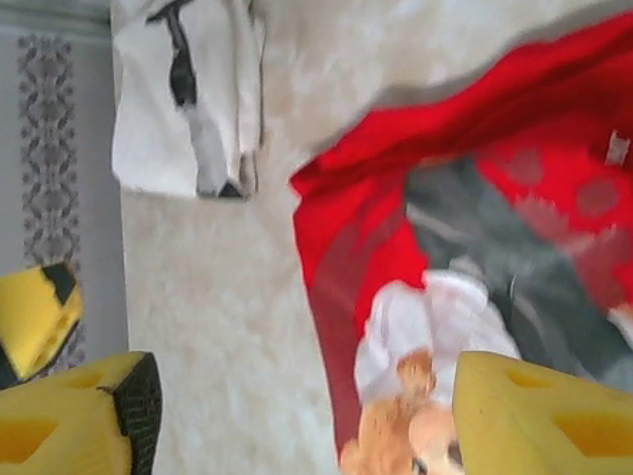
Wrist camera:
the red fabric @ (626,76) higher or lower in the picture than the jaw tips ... higher
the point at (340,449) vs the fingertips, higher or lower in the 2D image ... lower
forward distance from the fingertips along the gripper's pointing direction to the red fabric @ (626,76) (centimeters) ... 16.8
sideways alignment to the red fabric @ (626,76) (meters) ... right: 0.142
